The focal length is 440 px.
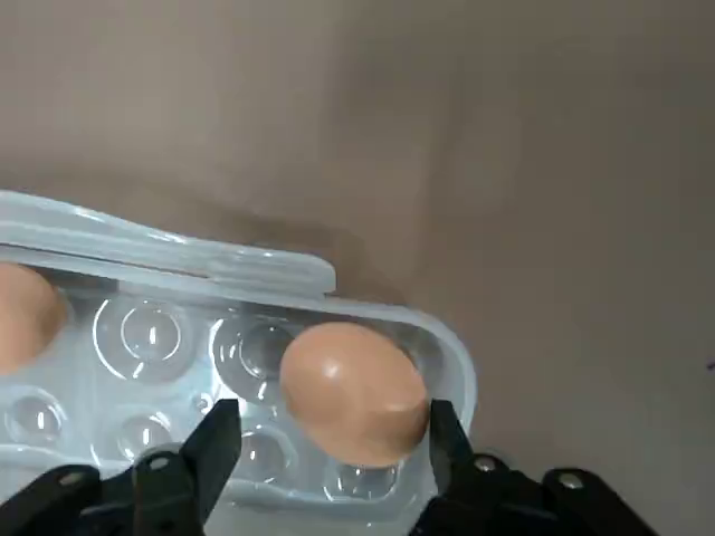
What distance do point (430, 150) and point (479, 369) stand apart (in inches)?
3.40

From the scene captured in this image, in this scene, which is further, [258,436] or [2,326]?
[258,436]

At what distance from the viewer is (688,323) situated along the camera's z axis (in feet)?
0.542

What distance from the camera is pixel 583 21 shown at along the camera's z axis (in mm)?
148

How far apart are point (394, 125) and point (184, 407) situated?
13.6cm

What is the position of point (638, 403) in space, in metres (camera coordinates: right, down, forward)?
(0.111, 0.052, 0.171)

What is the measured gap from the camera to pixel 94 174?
16.1 cm

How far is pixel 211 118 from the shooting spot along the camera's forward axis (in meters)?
0.157

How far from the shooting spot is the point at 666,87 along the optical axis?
0.151 m

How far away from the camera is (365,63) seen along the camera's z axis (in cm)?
15.2

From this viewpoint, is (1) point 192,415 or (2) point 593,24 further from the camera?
(1) point 192,415

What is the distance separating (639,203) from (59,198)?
217 millimetres

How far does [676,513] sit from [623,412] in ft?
0.167

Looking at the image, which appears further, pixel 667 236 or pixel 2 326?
pixel 667 236

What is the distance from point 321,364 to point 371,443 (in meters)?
0.029

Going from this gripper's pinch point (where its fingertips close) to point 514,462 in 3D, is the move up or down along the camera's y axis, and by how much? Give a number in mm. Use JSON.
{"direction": "down", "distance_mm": 27}

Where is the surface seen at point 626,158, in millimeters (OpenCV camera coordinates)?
(97, -42, 156)

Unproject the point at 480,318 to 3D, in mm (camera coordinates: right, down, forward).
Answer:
(47, 17, 167)

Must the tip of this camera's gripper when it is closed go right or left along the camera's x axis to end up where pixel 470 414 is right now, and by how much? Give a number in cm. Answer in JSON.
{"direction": "right", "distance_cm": 5.0}

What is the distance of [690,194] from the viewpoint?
157 mm

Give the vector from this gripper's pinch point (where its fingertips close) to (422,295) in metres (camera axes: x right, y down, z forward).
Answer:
(0.033, -0.043, 0.010)

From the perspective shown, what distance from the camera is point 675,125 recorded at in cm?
15.3

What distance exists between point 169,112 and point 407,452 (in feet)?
0.475

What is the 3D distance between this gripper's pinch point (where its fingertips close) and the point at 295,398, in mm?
26

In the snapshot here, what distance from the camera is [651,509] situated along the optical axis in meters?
0.178
